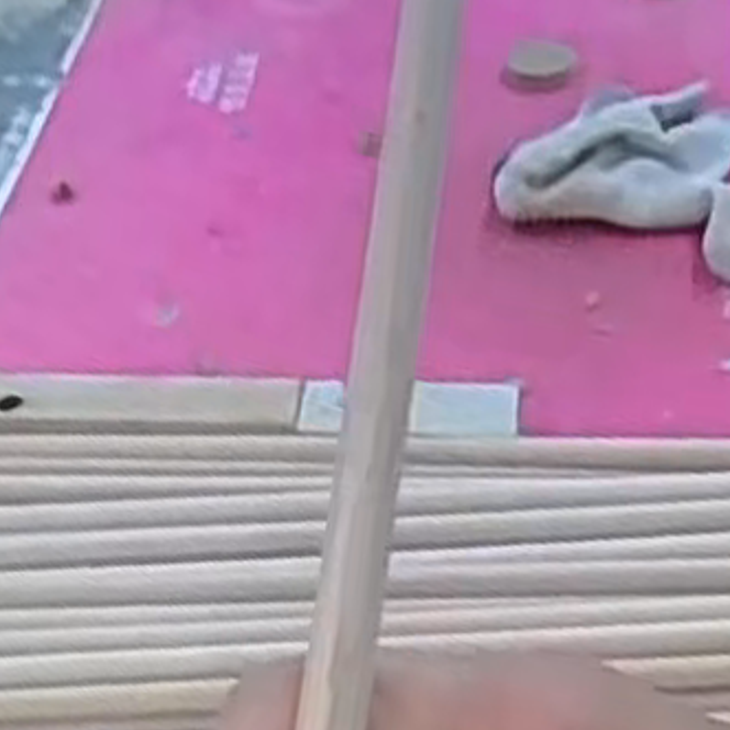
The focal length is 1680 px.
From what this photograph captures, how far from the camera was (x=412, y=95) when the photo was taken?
0.262 m

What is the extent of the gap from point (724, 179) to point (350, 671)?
49.4 centimetres

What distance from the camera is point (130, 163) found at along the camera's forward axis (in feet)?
2.634

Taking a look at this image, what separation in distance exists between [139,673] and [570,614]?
13.6cm

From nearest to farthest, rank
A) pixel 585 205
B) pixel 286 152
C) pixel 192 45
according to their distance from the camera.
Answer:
pixel 585 205
pixel 286 152
pixel 192 45

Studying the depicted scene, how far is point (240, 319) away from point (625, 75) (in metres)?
0.241

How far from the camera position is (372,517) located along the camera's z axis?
247 mm

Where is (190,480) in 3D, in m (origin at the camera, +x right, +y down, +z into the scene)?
(-0.061, 0.040, 0.587)

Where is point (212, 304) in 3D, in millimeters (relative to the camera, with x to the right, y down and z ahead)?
(-64, -25, 705)

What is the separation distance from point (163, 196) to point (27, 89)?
0.136 metres

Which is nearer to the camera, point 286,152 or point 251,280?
point 251,280

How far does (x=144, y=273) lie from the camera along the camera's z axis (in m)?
0.733

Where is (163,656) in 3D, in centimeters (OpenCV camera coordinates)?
(-6.3, 9.2, 52.6)

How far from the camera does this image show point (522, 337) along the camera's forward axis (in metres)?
0.666

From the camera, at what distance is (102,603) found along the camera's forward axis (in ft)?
1.781

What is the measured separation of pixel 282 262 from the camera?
72.7 centimetres

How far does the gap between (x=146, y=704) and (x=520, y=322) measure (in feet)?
0.783

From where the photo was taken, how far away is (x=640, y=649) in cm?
51.3

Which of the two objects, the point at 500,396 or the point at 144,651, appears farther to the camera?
the point at 500,396

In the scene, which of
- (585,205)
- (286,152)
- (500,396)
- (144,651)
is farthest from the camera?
(286,152)

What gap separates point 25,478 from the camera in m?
0.601

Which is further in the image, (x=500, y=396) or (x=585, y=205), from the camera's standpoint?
(x=585, y=205)

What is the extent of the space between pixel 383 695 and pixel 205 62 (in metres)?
0.667
